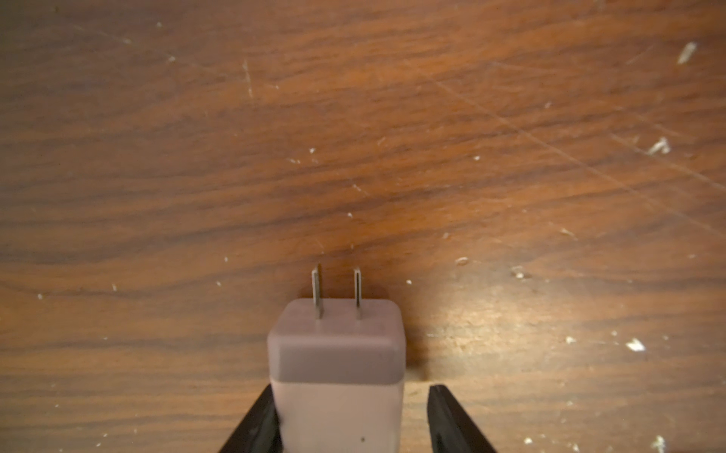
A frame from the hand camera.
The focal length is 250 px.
Q: distance camera the spot at (516, 246)
1: 3.4 inches 2: 5.1 inches
A: 1
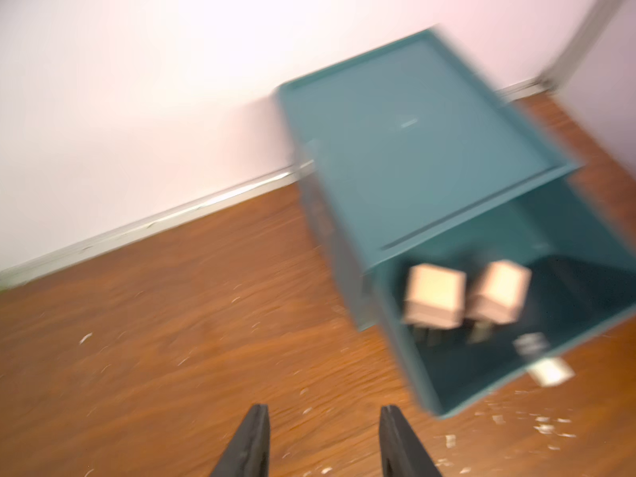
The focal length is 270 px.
Q: distance camera the spot at (565, 457)
1: 21.0 inches 2: 11.6 inches
A: 2
